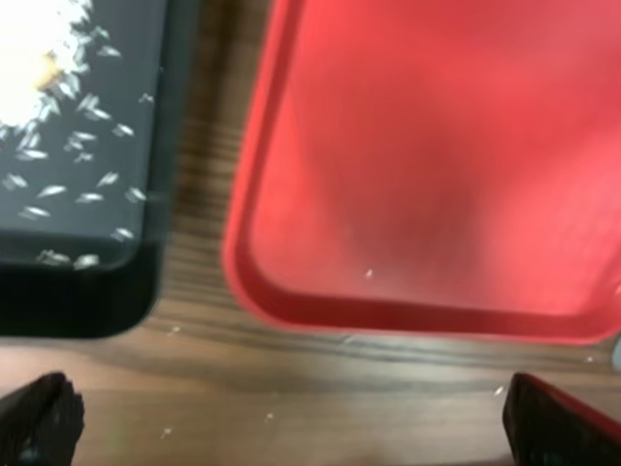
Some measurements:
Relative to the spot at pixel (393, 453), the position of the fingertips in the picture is higher.
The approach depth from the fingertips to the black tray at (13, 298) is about 79 millimeters.
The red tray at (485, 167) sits 188 millimeters from the gripper's fingertips.
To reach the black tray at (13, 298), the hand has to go left.
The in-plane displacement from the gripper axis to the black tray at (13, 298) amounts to 113 millimeters to the left and 28 millimeters down.
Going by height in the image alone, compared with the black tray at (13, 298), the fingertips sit lower.
